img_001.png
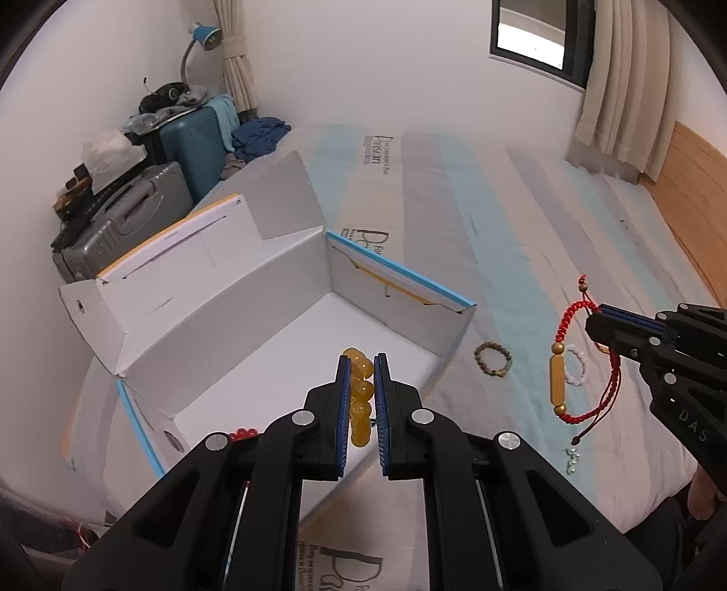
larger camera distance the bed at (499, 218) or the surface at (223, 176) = The surface at (223, 176).
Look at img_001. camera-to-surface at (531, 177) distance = 82.1 cm.
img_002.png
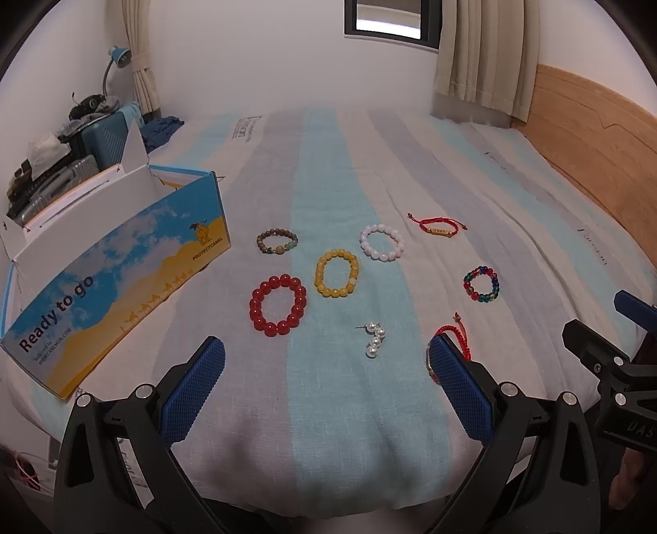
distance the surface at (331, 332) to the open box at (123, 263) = 24.0 cm.
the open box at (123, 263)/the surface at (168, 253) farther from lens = The surface at (168, 253).
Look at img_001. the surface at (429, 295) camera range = 31.8 cm.
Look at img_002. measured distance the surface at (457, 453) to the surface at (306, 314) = 21.6 cm.
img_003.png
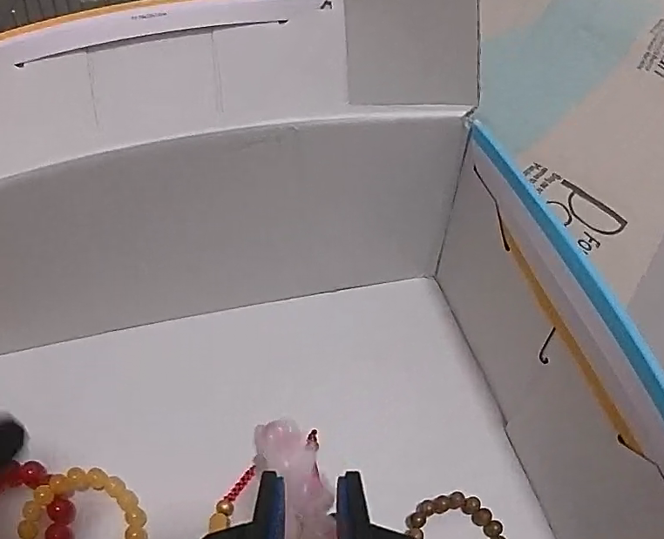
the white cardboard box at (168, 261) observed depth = 28.1 cm.
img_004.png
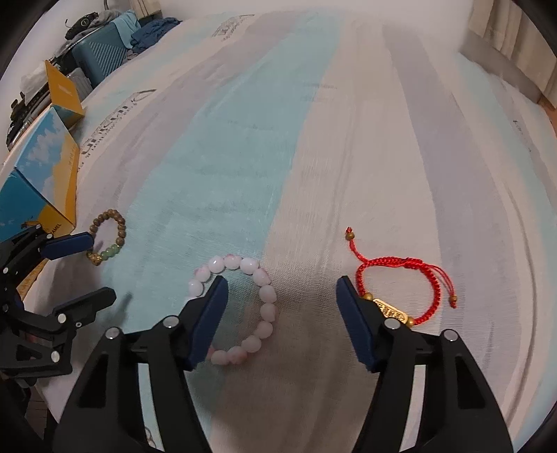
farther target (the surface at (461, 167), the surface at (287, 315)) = The surface at (461, 167).
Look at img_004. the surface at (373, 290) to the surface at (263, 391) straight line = 10.1 cm.
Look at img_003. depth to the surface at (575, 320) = 20.5 cm.
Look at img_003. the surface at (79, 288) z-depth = 27.4 cm.
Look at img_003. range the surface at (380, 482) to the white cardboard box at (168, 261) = 16.0 cm.
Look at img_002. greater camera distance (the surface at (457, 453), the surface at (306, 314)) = The surface at (306, 314).
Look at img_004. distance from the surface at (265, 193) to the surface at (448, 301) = 17.8 cm.
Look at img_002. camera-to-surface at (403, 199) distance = 48.2 cm.
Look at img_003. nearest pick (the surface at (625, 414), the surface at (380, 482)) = The surface at (625, 414).
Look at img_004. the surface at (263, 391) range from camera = 10.8 cm.
